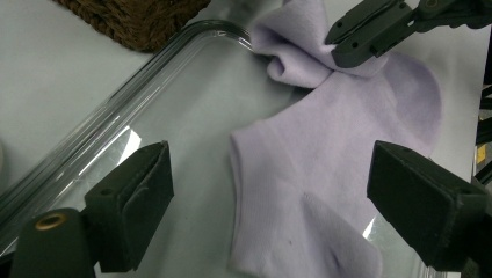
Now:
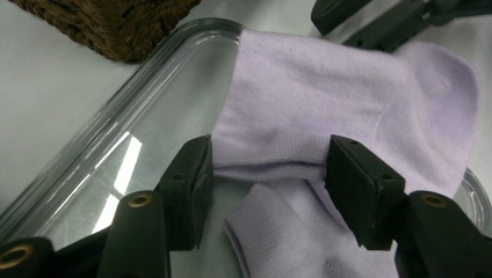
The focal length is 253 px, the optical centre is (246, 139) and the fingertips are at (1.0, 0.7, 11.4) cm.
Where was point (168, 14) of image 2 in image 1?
[181, 12]
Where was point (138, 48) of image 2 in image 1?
[154, 39]
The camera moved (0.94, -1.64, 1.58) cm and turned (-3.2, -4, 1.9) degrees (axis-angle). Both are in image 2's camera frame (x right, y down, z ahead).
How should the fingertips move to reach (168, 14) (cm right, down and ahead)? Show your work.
Match in image 1: (181, 12)
Lens distortion: small
With the camera's turn undone = (181, 12) rotated by (3.2, 4, -1.9) degrees = (193, -2)
Shift in x = 193 - 168 = 25 px
Pixels from centre = 193 - 246 = -53 px
Depth = (focal length · move right - pixels from centre · move ahead) / shift = (253 · 0.94 - (-53) · 1.58) / 25 = (237.82 - (-83.74)) / 25 = 321.56 / 25 = 12.9 cm
Right of the camera = (x - centre x) · depth / focal length = (168 - 246) · 12.9 / 253 = -4.0 cm
Down from the camera = (y - centre y) · depth / focal length = (14 - 139) · 12.9 / 253 = -6.4 cm
From the fingertips = (right, down, depth) - fingertips = (-4.0, -6.4, 12.9) - (1.0, 0.7, 11.4) = (-5.0, -7.1, 1.5) cm
If I closed now, would that point be between the fingertips? no
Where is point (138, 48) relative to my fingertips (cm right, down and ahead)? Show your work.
Match in image 1: (154, 39)
Lens distortion: small
With the camera's turn undone = (154, 39) rotated by (3.2, 4, -1.9) degrees = (168, 28)
Shift in x = 168 - 138 = 30 px
Pixels from centre = 168 - 246 = -78 px
Depth = (focal length · move right - pixels from centre · move ahead) / shift = (253 · 0.94 - (-78) · 1.58) / 30 = (237.82 - (-123.24)) / 30 = 361.06 / 30 = 12.0 cm
Right of the camera = (x - centre x) · depth / focal length = (138 - 246) · 12.0 / 253 = -5.1 cm
Down from the camera = (y - centre y) · depth / focal length = (48 - 139) · 12.0 / 253 = -4.3 cm
From the fingertips = (right, down, depth) - fingertips = (-5.1, -4.3, 12.0) - (1.0, 0.7, 11.4) = (-6.1, -5.0, 0.6) cm
If I closed now, would that point be between the fingertips? no
